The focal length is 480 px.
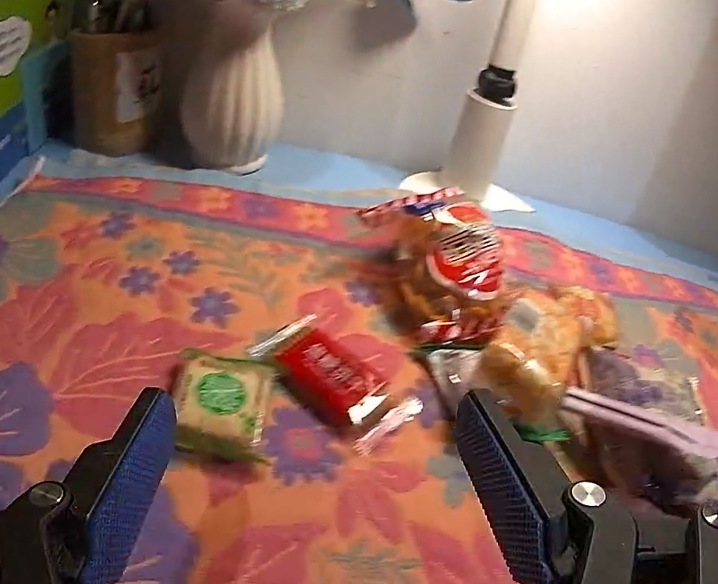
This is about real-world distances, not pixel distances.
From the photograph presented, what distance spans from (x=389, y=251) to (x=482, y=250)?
0.08m

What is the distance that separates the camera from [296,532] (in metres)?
0.19

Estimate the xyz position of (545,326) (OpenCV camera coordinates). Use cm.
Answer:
(10.5, 2.0, 25.6)

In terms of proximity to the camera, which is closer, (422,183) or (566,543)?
(566,543)

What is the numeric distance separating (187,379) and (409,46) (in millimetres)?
380

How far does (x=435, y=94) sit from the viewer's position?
1.516ft

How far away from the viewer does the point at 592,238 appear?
49.1 centimetres

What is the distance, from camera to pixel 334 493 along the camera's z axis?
208 millimetres

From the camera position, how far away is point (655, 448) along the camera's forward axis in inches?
8.61

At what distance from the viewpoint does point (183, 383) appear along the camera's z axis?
0.691ft

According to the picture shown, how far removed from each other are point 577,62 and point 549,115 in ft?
0.23

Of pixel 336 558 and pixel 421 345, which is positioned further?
pixel 421 345

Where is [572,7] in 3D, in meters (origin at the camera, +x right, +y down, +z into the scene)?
(0.226, -0.283, 0.393)

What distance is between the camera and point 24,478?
0.536 ft

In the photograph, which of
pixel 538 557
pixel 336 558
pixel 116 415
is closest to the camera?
pixel 538 557

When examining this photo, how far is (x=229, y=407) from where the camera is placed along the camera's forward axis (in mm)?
210

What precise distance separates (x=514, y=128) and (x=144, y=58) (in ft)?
1.26
